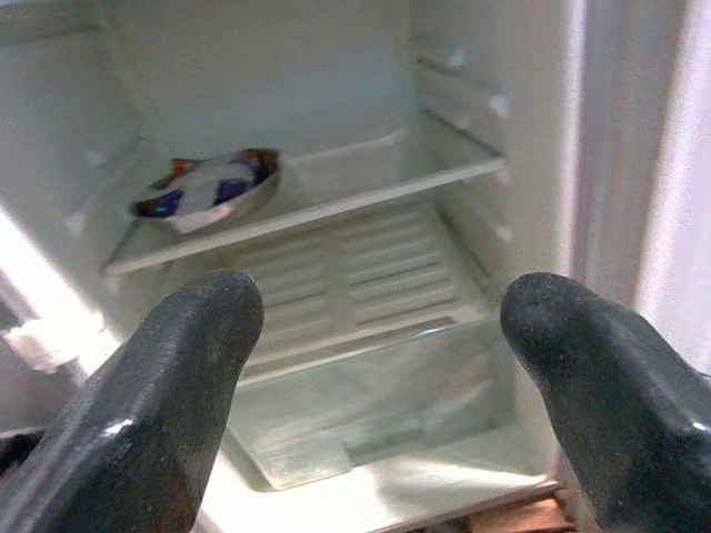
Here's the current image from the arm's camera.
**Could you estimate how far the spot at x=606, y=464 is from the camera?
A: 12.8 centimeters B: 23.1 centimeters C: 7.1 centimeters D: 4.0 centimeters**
C

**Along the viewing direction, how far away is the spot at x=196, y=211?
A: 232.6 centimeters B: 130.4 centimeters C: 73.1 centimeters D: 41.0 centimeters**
D

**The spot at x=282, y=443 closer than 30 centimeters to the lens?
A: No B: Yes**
A

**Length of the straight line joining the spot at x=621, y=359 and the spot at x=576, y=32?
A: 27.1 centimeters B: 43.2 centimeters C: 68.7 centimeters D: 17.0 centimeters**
A

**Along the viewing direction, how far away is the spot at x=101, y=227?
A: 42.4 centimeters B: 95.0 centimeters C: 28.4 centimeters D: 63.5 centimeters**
A

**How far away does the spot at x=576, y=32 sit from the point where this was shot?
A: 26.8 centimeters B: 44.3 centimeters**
A

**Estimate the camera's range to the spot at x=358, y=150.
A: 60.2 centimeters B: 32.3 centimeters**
A

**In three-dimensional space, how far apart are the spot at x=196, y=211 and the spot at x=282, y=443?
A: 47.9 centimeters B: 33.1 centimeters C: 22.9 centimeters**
B

